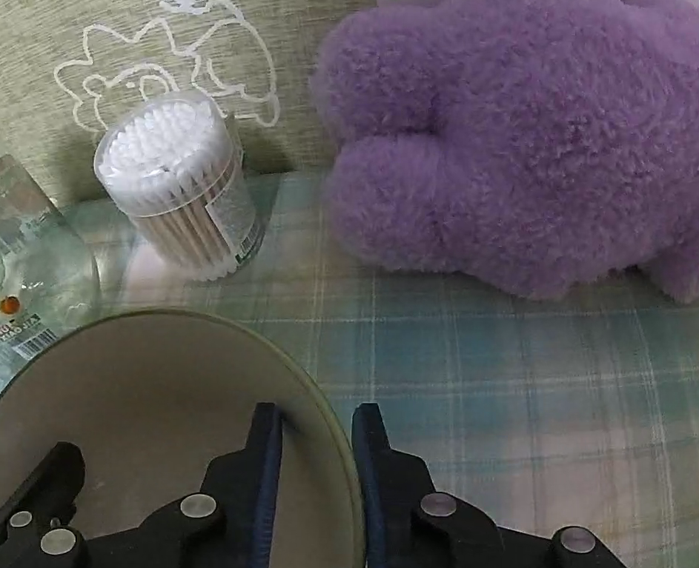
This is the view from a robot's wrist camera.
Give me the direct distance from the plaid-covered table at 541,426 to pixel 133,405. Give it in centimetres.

14.8 centimetres

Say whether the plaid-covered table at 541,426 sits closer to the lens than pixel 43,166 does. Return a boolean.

true

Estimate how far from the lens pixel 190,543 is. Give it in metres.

Depth: 0.065 metres.

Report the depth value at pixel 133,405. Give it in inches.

Depth: 5.3 inches.

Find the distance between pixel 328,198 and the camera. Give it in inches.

Estimated at 7.4 inches.

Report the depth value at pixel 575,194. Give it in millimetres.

Its depth is about 147 millimetres.

